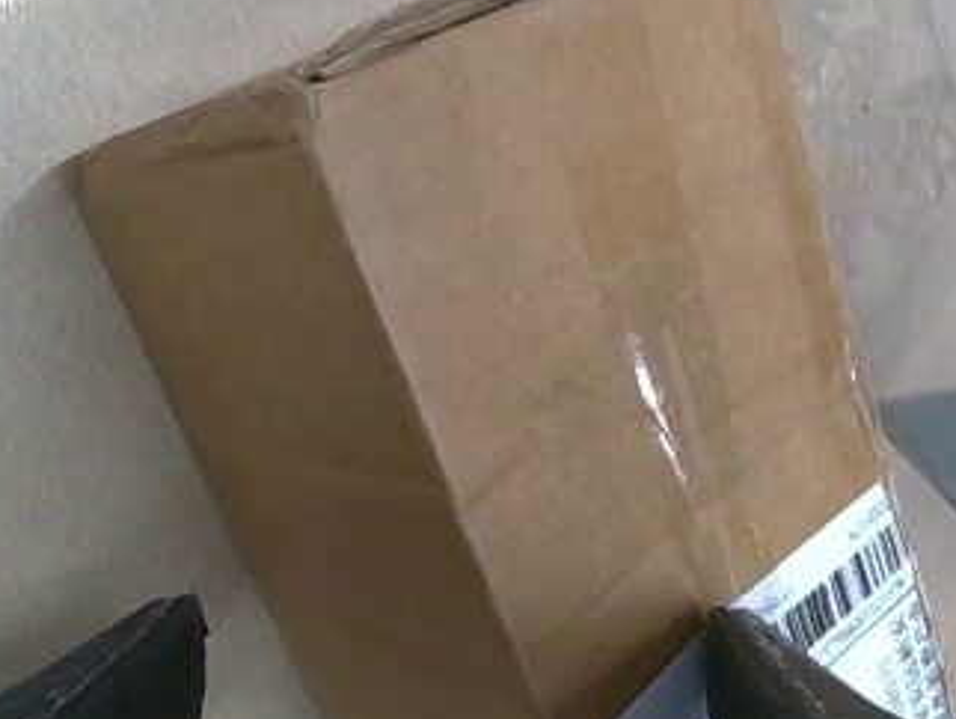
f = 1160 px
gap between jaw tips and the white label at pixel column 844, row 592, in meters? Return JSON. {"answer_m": 0.058}
